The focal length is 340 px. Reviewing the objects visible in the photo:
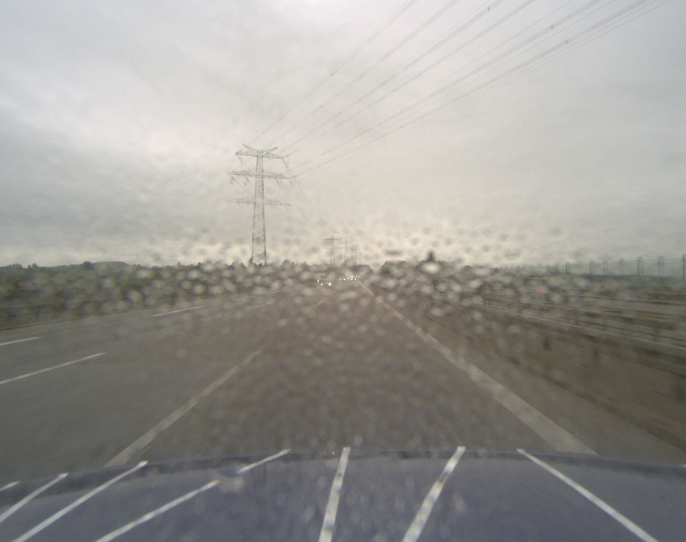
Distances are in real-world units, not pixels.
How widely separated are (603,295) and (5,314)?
23.2 meters

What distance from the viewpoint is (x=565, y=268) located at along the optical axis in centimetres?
4022

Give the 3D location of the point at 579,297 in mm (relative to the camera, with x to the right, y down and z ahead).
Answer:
(9185, 1010, 13008)

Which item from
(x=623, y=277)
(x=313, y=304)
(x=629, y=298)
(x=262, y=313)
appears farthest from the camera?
(x=623, y=277)

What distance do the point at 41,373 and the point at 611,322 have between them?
12026 mm

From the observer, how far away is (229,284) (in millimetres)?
42551

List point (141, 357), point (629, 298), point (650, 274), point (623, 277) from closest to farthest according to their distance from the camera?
1. point (141, 357)
2. point (629, 298)
3. point (650, 274)
4. point (623, 277)

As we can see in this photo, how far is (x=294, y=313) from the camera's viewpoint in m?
16.8

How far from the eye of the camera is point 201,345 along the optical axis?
9180 mm

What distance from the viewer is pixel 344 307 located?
61.9 ft

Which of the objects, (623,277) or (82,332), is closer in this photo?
(82,332)

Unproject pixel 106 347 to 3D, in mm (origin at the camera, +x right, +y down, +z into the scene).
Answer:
(-6554, 2118, 9453)

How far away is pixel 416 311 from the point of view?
53.1 ft

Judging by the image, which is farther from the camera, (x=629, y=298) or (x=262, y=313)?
(x=262, y=313)

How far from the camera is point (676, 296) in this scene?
2465 centimetres

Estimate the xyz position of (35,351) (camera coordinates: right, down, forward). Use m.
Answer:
(-8.16, 2.13, 9.08)

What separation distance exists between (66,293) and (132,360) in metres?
14.8

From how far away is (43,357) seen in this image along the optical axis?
8.28 meters

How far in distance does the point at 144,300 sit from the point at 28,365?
17814 mm

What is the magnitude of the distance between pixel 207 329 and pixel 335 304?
9.41 metres

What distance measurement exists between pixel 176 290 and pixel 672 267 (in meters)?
41.0

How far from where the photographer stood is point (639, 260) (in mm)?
29454

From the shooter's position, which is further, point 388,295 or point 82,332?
point 388,295
